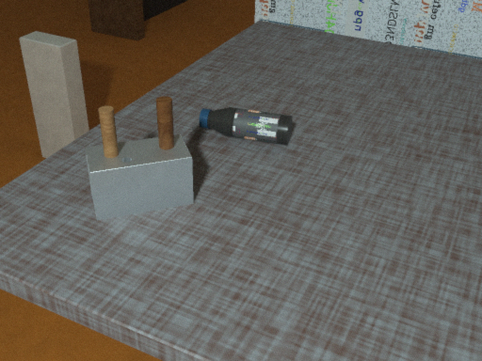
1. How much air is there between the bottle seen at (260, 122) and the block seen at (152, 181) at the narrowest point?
about 119 mm
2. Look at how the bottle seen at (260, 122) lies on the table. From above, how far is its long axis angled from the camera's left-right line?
about 15°
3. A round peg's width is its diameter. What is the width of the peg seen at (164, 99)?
about 19 mm
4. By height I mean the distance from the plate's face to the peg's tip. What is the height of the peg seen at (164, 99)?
about 64 mm
